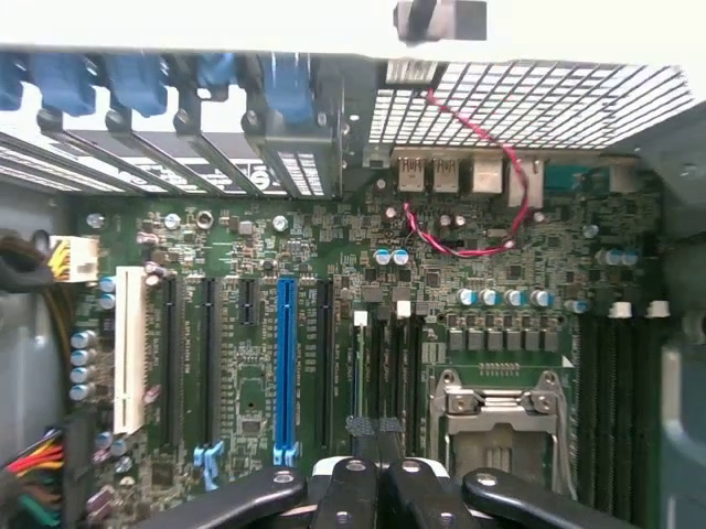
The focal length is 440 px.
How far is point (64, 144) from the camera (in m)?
0.145
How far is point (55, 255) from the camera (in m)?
0.210
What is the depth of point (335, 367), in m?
0.240
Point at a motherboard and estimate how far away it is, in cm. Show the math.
Position in the image: (300, 322)
Opposite edges: (74, 361), (581, 325)
Size in the image = sqrt((581 - 74)**2 + (361 - 325)**2) = 508 px
Real size ~ 27.8 cm
Distance from the camera = focal length * real size / size in the image = 440 * 27.8 / 508 = 24.1 cm
